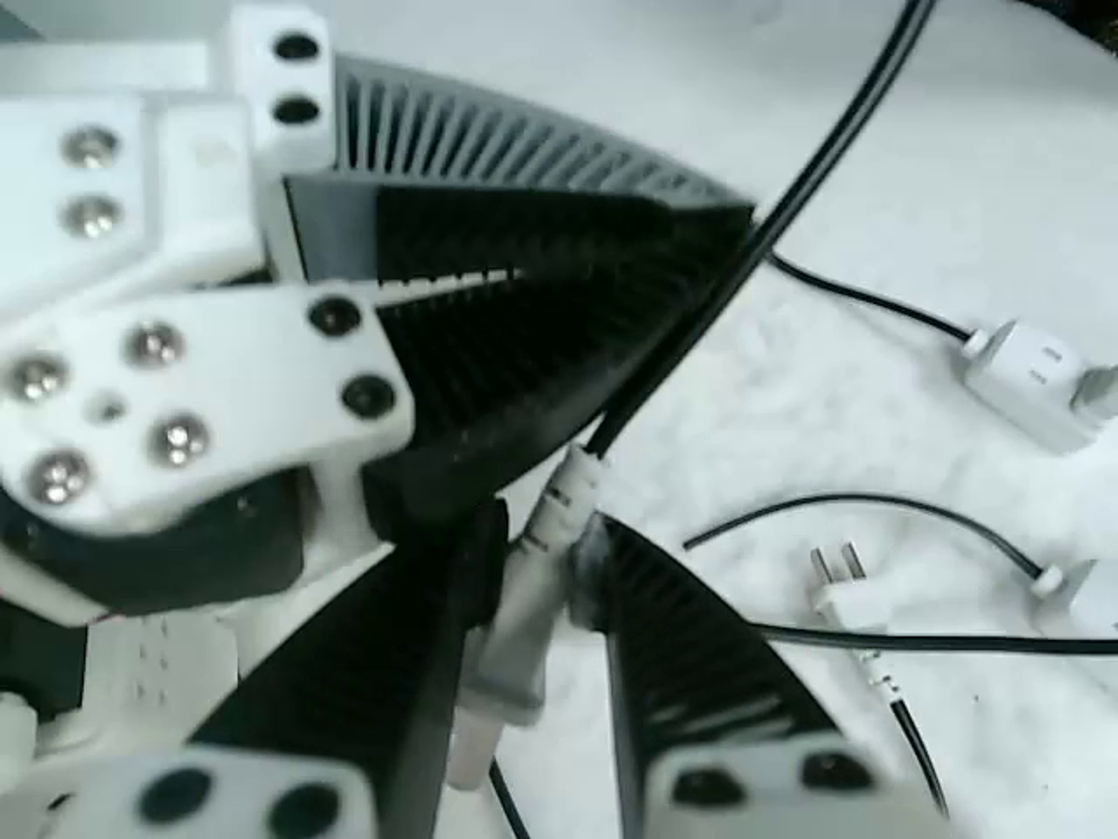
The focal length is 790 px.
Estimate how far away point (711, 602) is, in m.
0.110
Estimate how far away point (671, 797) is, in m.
0.074
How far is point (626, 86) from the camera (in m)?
0.400
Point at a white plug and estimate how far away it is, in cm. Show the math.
Position in the image: (1026, 374)
Edges: (1018, 425), (1060, 340)
Size in the image = √((1060 − 1018)² + (425 − 340)²) = 95 px
Physical size ≈ 3.5 cm
Distance = focal length × physical size ÷ size in the image = 790 × 3.5 ÷ 95 = 29.1 cm
